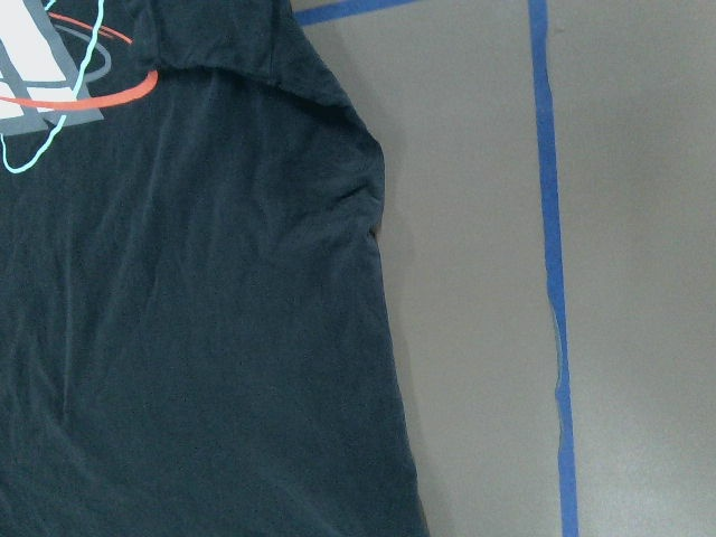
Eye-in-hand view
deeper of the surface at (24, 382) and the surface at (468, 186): surface at (24, 382)
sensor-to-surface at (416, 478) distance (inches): 14
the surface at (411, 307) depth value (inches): 13
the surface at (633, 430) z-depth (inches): 12
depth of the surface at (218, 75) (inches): 14
